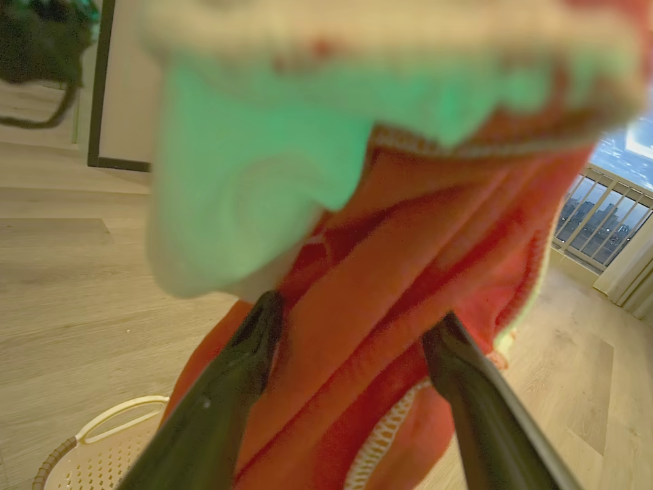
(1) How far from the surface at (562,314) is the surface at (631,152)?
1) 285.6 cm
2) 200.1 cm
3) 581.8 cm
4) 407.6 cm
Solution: 2
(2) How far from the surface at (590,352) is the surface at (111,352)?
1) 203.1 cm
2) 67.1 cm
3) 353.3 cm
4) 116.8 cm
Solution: 1
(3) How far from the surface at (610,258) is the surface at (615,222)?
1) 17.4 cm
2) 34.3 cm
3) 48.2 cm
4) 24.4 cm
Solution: 2
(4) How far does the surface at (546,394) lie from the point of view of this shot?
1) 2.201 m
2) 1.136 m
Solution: 2
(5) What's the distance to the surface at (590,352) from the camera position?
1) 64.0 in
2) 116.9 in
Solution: 1
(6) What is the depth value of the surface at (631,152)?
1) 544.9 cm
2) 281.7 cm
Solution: 2
